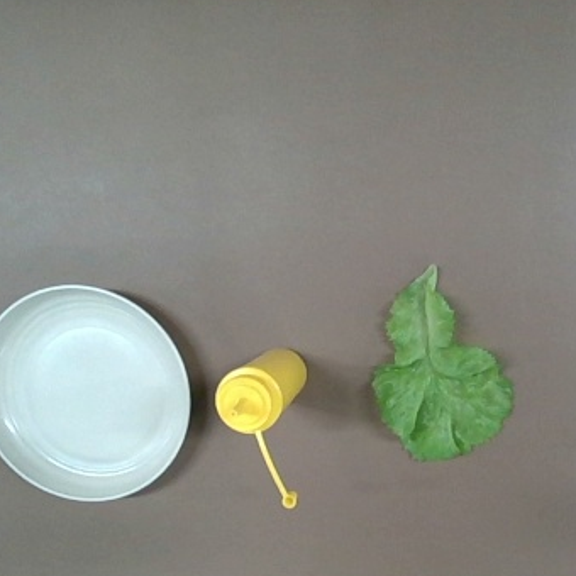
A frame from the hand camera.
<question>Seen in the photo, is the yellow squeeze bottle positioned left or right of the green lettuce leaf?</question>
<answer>left</answer>
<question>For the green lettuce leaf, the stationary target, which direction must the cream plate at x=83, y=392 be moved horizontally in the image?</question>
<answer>right</answer>
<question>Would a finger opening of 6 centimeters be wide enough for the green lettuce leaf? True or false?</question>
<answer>false</answer>
